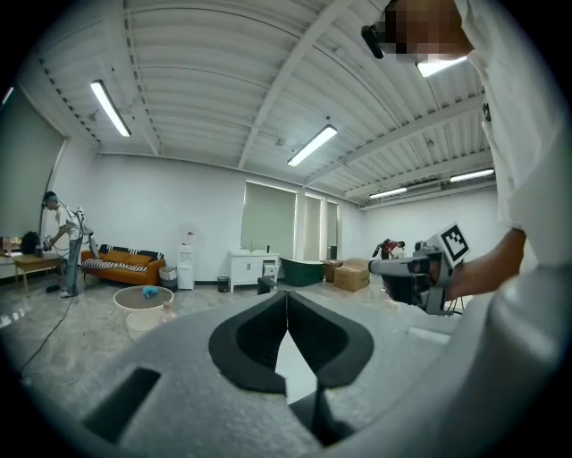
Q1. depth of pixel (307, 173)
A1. It's roughly 3.579 metres from the lens.

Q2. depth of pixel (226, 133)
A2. It's roughly 2.045 metres from the lens.

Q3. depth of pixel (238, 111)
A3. It's roughly 1.590 metres from the lens.

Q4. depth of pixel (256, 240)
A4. It's roughly 3.347 metres from the lens.

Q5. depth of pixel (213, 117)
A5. It's roughly 1.645 metres from the lens.

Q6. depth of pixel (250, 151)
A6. It's roughly 2.629 metres from the lens.

